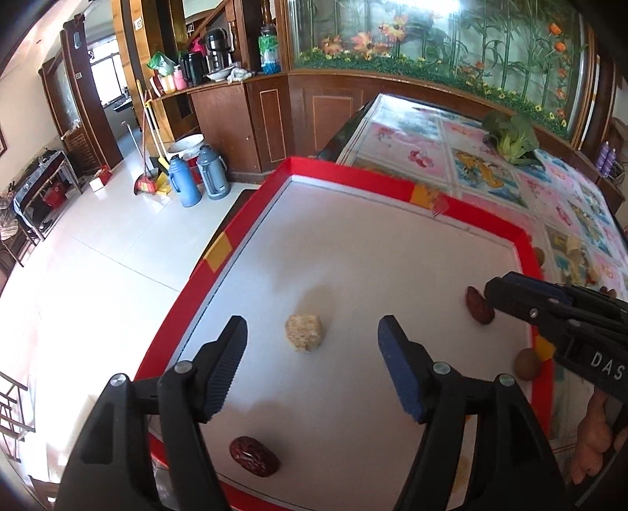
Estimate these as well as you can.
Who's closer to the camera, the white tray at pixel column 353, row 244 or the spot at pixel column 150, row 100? The white tray at pixel column 353, row 244.
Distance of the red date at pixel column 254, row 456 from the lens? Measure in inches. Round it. ~3in.
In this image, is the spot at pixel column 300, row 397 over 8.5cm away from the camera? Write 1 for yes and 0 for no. 1
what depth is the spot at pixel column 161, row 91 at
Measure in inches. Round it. ~45in.
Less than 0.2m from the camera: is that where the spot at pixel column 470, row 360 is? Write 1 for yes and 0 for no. 1
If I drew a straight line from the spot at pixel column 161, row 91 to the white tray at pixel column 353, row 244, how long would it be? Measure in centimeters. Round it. ~185cm.
